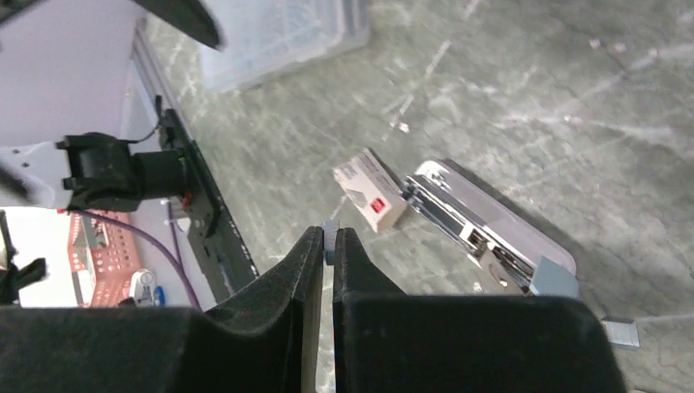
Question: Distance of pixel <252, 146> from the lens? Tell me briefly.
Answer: It's roughly 44.1 cm from the lens.

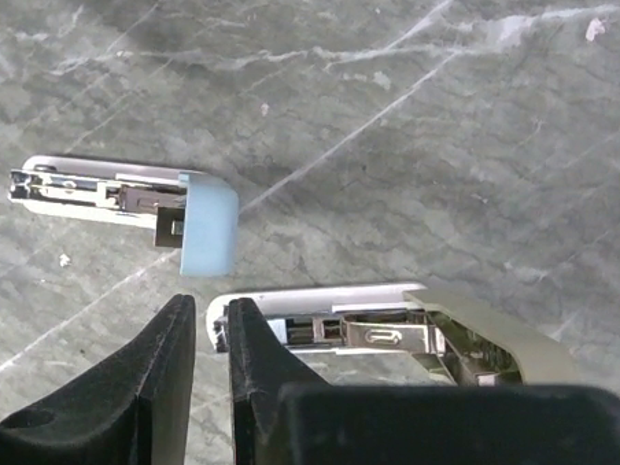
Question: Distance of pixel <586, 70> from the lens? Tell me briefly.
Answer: It's roughly 26.1 cm from the lens.

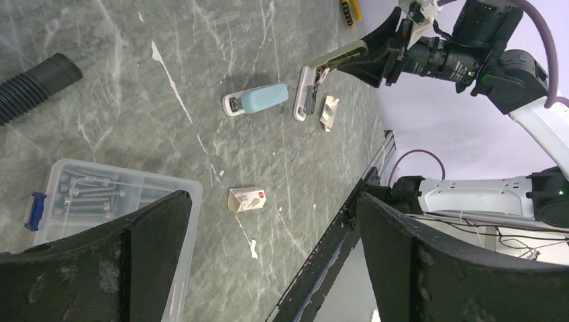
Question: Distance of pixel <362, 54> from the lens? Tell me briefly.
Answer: It's roughly 48.5 cm from the lens.

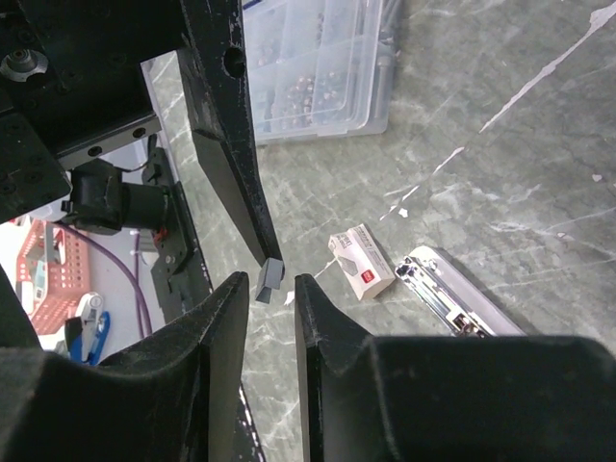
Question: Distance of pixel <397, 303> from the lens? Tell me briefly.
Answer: It's roughly 31.6 cm from the lens.

